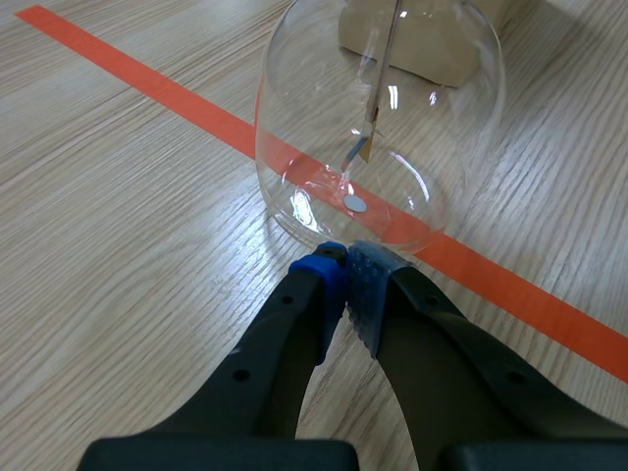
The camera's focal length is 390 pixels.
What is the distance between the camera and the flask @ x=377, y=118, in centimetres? About 22.9 centimeters
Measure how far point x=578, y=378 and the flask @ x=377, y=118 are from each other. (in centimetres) About 16.4 centimeters
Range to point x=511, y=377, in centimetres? About 8.1 centimeters
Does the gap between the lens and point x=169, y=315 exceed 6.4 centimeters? Yes
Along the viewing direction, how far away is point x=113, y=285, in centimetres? About 16.3 centimeters
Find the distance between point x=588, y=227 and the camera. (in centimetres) About 19.2 centimeters
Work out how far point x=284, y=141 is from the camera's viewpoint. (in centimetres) About 21.3 centimeters
